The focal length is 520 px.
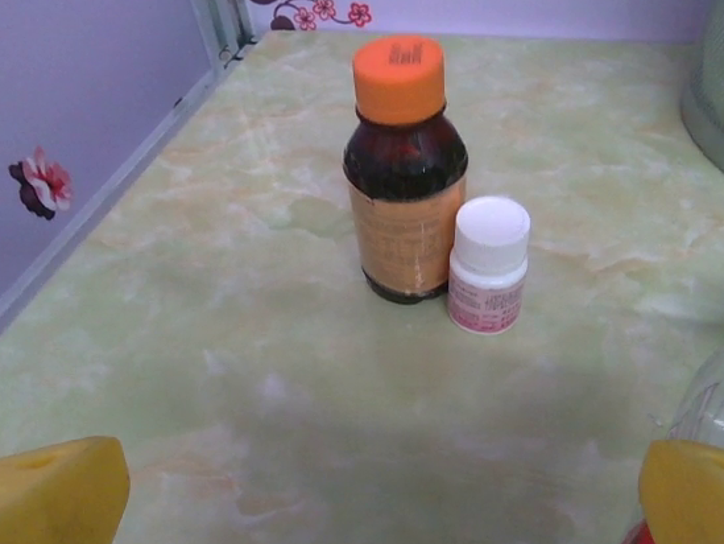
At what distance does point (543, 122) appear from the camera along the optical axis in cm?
30.1

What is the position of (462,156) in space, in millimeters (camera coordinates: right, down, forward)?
(35, -40, 178)

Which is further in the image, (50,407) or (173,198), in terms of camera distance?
(173,198)

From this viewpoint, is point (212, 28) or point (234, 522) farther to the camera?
point (212, 28)

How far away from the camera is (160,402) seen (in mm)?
200

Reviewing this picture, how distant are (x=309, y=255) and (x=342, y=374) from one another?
0.221 ft

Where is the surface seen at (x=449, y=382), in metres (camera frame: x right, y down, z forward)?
(0.033, 0.041, 0.194)

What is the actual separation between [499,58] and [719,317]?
235 millimetres

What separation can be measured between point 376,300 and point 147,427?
0.334 ft

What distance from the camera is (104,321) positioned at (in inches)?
9.10

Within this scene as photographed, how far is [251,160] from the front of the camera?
0.304 m

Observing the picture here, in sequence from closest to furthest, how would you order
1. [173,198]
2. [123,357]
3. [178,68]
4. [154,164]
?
1. [123,357]
2. [173,198]
3. [154,164]
4. [178,68]

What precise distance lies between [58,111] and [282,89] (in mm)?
142

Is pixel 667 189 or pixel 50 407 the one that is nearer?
pixel 50 407

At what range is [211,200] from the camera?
0.925 ft

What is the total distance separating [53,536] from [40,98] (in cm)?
31.7

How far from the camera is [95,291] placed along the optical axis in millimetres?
244

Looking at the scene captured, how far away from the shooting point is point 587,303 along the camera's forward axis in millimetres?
211

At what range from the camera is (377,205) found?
0.179 metres

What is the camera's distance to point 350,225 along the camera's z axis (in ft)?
0.844

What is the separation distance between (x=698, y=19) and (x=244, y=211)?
352 millimetres

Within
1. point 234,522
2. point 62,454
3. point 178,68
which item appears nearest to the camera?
point 62,454

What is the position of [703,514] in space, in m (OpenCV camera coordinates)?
(0.049, 0.035, 0.072)
